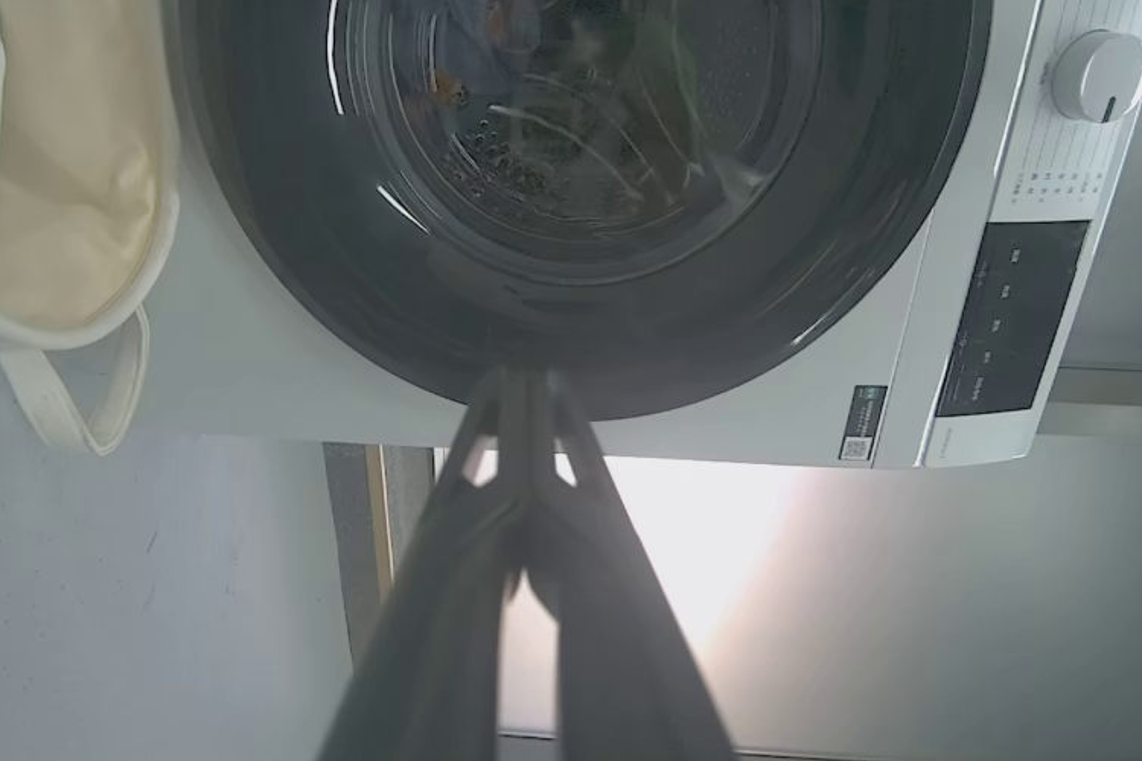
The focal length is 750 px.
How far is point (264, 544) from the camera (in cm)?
121.9
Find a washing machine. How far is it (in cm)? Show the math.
Position in the image: (664, 55)
Edges: (183, 121), (1133, 121)
Span in the image = 1133 − 183 = 950 px
Real span ≈ 60.6 cm
Distance from the camera = focal length × real span ÷ span in the image = 750 × 60.6 ÷ 950 = 47.8 cm
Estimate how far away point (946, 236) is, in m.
0.495
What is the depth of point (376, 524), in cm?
154.4
